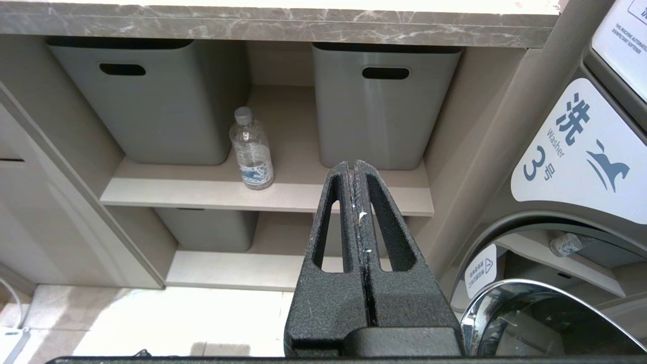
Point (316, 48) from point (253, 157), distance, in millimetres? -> Around 246 mm.
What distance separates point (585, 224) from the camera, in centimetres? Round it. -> Around 30 cm.
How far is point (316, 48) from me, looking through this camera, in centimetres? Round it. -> Around 54 cm.
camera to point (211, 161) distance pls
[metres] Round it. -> Around 0.76 m.
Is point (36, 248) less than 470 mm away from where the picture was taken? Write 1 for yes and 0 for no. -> 0
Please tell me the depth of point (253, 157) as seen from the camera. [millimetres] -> Around 665 mm.
